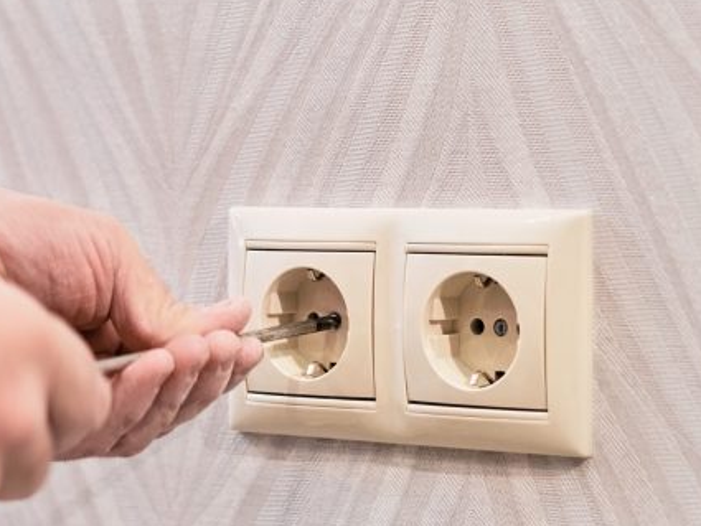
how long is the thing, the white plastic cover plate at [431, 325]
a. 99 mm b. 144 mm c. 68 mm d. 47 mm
b. 144 mm

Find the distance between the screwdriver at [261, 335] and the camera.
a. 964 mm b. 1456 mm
a. 964 mm

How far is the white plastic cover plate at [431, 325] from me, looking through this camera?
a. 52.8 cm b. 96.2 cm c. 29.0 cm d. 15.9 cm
b. 96.2 cm

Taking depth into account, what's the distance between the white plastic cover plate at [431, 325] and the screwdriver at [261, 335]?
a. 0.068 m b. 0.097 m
a. 0.068 m

